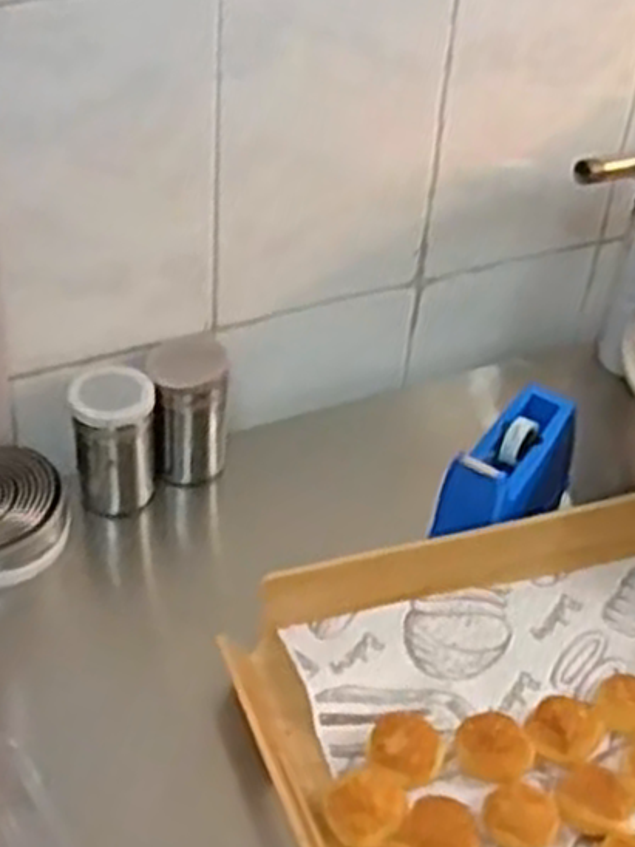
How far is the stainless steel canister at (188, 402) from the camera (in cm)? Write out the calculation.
Endpoints: (184, 337), (201, 487)
Physical span ≈ 13.0 cm
Apparent span = √((201 - 184)² + (487 - 337)²) = 151 px
Focal length ≈ 1160 px
Depth = focal length × physical span / apparent span = 1160 × 13.0 / 151 = 99.9 cm
